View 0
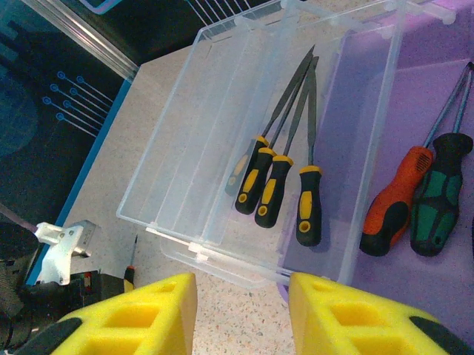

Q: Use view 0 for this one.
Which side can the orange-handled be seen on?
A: right
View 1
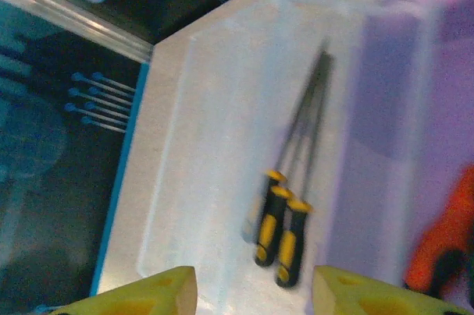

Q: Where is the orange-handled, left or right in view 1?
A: right
